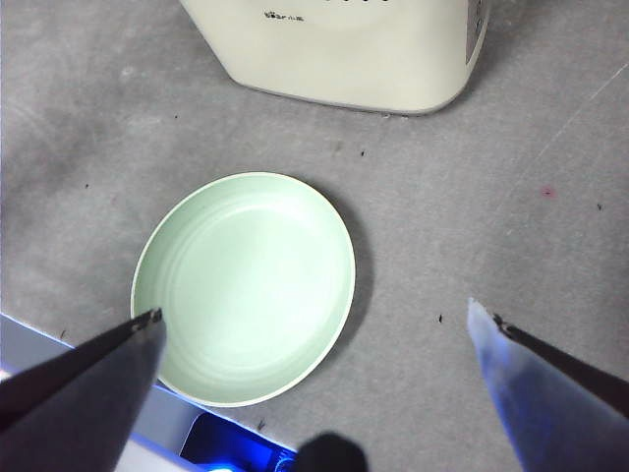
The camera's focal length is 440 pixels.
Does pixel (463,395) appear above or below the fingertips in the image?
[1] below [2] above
[1] below
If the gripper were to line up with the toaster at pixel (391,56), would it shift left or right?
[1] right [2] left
[1] right
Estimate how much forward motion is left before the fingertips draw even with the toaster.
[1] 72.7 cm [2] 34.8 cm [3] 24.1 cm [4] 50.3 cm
[3] 24.1 cm
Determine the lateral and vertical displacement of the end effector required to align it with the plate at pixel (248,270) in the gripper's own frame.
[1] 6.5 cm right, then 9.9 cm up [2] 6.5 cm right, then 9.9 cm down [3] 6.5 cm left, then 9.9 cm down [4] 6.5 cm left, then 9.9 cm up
[3] 6.5 cm left, then 9.9 cm down
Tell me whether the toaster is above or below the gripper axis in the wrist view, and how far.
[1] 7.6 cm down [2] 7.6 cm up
[2] 7.6 cm up
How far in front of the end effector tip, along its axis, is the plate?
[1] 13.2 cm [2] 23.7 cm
[2] 23.7 cm
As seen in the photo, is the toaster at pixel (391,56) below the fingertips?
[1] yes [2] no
[2] no
